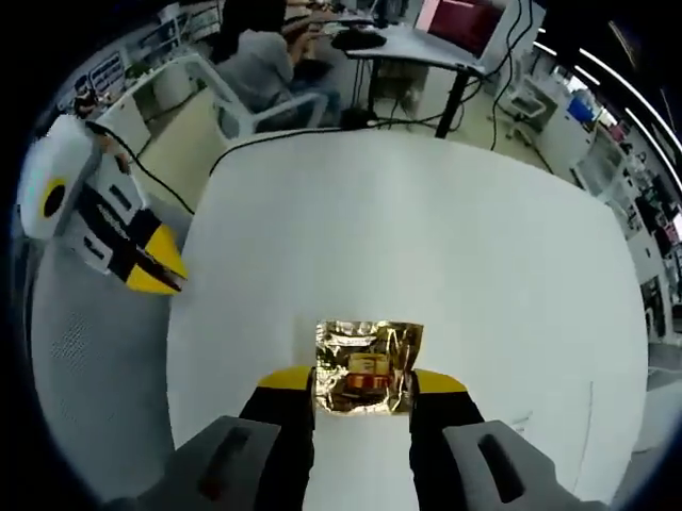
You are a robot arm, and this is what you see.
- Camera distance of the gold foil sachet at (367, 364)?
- 12.0 cm
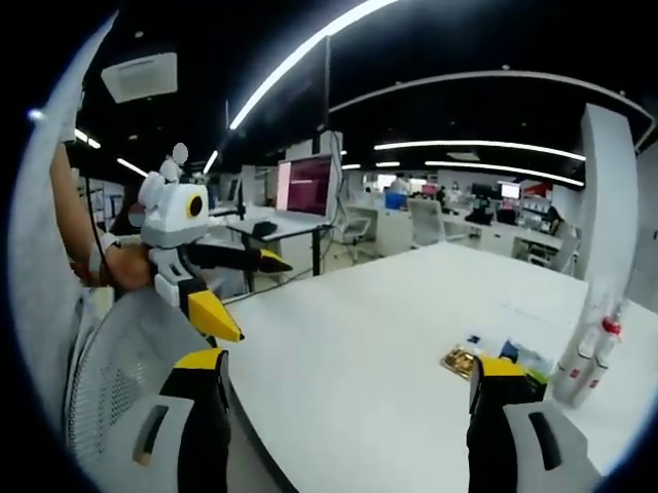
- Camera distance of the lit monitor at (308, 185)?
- 75.1 cm
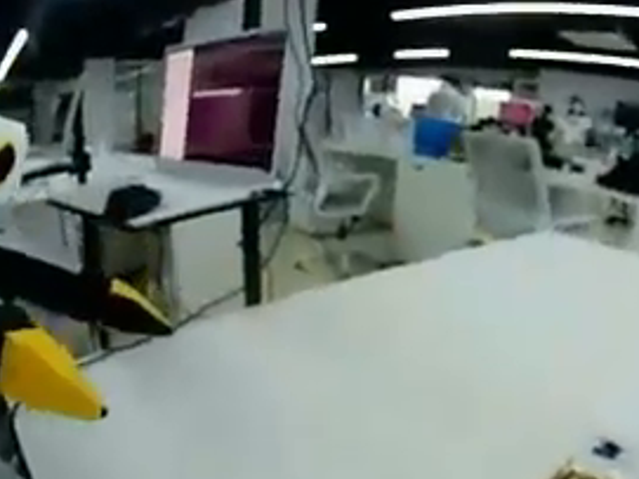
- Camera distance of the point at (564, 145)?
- 519.4 cm
